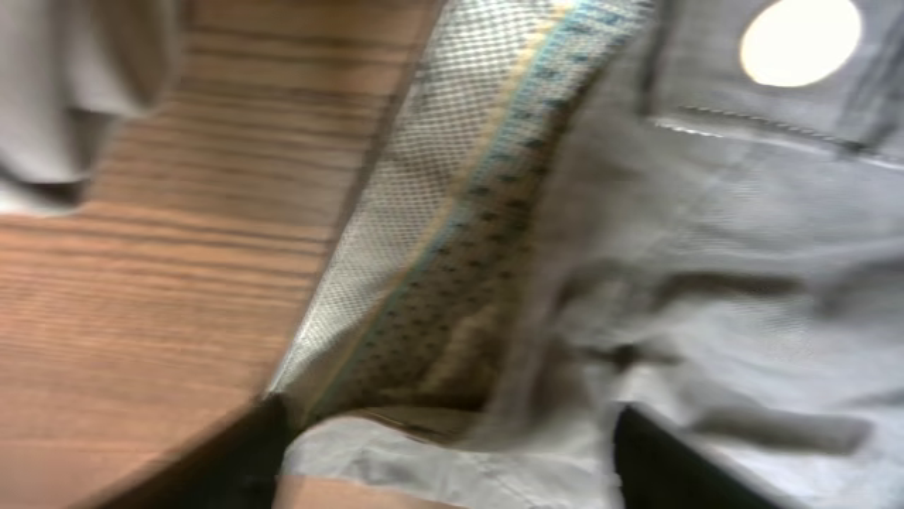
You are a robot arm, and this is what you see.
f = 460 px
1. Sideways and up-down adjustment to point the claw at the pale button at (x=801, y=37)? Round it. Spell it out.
right by six centimetres and up by seven centimetres
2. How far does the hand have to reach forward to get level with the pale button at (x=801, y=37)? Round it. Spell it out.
two centimetres
